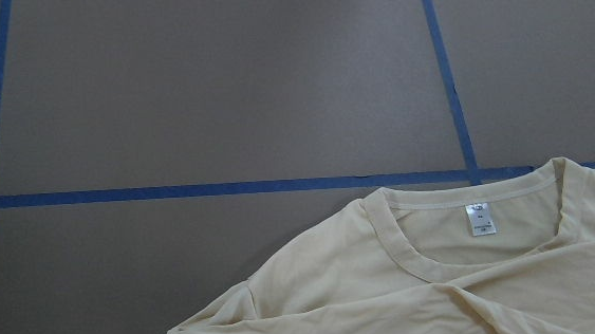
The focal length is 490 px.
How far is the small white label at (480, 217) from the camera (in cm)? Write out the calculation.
True span ≈ 2.5 cm
Edges: (476, 203), (485, 234)
Span in pixels = √((485 - 476)² + (234 - 203)²) = 32 px
Distance from the camera = focal length · true span / span in pixels = 490 · 2.5 / 32 = 38.3 cm
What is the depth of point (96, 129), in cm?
41.3
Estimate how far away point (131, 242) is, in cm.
38.0
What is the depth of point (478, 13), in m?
0.471
